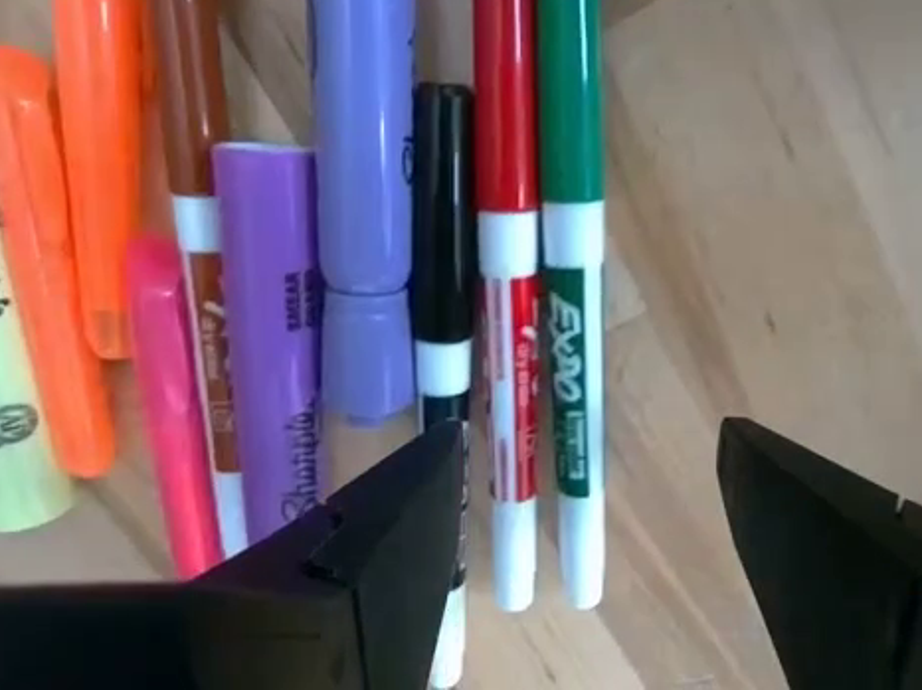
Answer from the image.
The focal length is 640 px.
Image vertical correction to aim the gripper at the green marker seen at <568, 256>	up
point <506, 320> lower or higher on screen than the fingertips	higher
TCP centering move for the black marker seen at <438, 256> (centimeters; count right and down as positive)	-3.0, -2.7
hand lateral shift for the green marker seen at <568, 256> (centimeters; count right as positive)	-0.5
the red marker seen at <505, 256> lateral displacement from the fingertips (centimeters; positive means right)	-1.7
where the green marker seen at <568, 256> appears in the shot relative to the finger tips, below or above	above
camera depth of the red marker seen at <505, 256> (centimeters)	11.8
